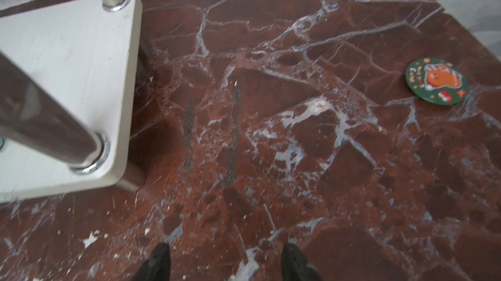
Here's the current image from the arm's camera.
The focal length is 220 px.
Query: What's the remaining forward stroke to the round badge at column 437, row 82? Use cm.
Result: 13.2
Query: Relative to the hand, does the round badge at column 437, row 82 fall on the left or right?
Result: right
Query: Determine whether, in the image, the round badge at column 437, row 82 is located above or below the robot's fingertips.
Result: above
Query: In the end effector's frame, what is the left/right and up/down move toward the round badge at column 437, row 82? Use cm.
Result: 19.7 to the right and 3.1 up
